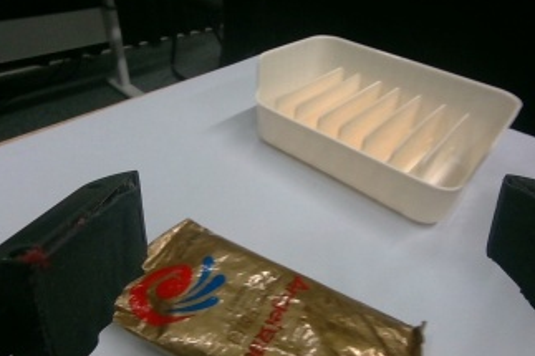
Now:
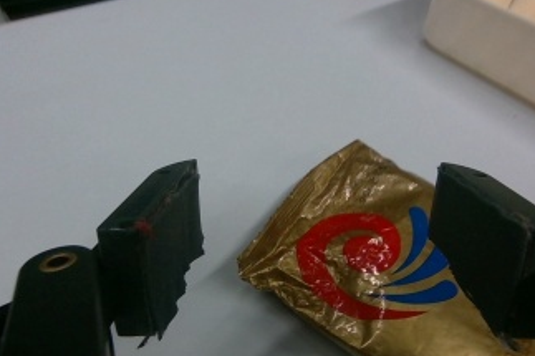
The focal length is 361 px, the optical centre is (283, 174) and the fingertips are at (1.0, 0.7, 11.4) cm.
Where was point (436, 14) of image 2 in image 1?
[260, 122]
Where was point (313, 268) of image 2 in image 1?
[138, 301]
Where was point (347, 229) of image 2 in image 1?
[164, 275]
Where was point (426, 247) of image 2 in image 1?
[207, 279]
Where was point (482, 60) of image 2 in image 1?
[293, 149]
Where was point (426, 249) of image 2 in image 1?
[207, 280]
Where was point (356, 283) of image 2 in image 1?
[160, 305]
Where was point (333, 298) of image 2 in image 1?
[146, 316]
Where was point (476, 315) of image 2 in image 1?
[225, 312]
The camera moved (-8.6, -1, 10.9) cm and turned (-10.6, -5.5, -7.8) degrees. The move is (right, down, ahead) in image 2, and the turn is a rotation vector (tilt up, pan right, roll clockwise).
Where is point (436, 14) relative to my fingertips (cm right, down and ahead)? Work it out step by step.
In image 1: (260, 122)
Lens distortion: small
With the camera's turn undone = (260, 122) rotated by (10.6, 5.5, 7.8) degrees = (307, 51)
Parallax in x = 307 - 436 = -129 px
Pixels from centre = 307 - 283 = 24 px
Depth = (focal length × move right - pixels from centre × move ahead) / parallax = (361 × (-8.6) - 24 × 10.9) / (-129) = (-3104.6 - 261.6) / (-129) = -3366.2 / (-129) = 26.1 cm
Right of the camera ≈ 11.1 cm
Down from the camera ≈ -11.7 cm
From the fingertips = (right, down, depth) - fingertips = (11.1, -11.7, 26.1) - (1.0, 0.7, 11.4) = (10.1, -12.4, 14.7) cm
Between the fingers? no
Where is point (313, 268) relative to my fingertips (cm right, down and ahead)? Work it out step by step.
In image 1: (138, 301)
Lens distortion: small
With the camera's turn undone = (138, 301) rotated by (10.6, 5.5, 7.8) degrees = (172, 210)
Parallax in x = 172 - 313 = -141 px
Pixels from centre = 172 - 283 = -111 px
Depth = (focal length × move right - pixels from centre × move ahead) / parallax = (361 × (-8.6) - (-111) × 10.9) / (-141) = (-3104.6 - (-1209.9)) / (-141) = -1894.7 / (-141) = 13.4 cm
Right of the camera = (x - centre x) × depth / focal length = (313 - 283) × 13.4 / 361 = 1.1 cm
Down from the camera = (y - centre y) × depth / focal length = (268 - 174) × 13.4 / 361 = 3.5 cm
From the fingertips = (right, down, depth) - fingertips = (1.1, 3.5, 13.4) - (1.0, 0.7, 11.4) = (0.1, 2.8, 2.0) cm
Between the fingers? no
